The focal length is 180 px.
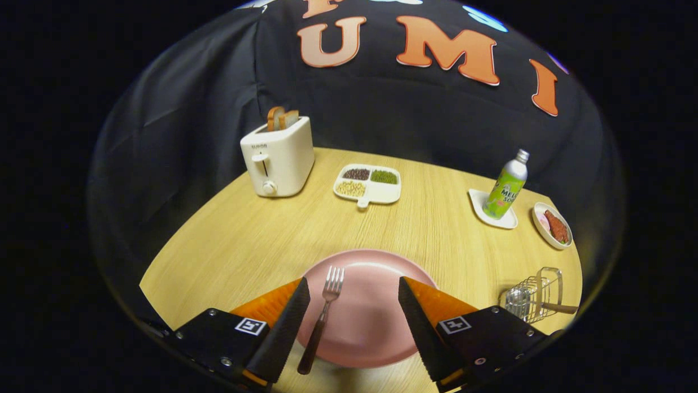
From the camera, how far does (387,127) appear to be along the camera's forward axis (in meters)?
0.664

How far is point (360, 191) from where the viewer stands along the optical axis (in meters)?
0.438

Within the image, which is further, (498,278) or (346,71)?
(346,71)

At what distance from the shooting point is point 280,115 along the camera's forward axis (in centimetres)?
41.7

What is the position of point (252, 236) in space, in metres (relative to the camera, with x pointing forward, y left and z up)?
(0.337, 0.200, -0.092)

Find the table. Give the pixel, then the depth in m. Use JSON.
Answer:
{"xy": [243, 244], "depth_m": 0.317}

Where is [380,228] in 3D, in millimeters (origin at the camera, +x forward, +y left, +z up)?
(356, -62, -71)

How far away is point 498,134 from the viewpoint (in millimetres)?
467

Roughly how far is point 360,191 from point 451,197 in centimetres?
24.3

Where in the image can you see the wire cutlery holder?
(533, 295)

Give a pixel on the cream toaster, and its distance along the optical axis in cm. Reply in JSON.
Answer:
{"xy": [278, 159], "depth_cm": 36.9}

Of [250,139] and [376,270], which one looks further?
[250,139]

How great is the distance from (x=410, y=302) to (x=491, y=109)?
0.696m

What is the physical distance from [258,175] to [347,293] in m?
0.339

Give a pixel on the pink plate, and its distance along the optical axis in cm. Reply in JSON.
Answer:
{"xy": [373, 329], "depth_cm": 18.5}

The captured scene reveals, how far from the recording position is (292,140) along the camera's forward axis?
14.57 inches

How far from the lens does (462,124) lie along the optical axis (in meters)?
0.517

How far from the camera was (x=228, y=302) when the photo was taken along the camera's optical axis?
0.205 meters

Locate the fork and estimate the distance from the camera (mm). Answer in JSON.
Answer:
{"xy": [322, 315], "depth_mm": 202}

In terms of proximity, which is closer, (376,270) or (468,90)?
(376,270)

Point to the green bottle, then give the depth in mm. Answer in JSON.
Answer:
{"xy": [505, 188], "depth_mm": 297}

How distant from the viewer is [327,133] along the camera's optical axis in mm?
806

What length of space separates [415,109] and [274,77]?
0.661 m
